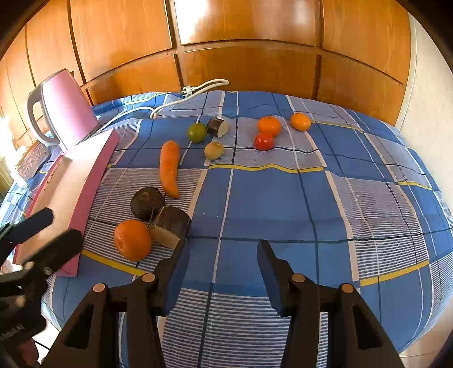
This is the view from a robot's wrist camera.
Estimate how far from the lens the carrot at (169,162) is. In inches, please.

8.6 inches.

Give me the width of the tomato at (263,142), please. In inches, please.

1.2 inches.

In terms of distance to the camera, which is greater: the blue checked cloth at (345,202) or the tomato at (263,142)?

The tomato.

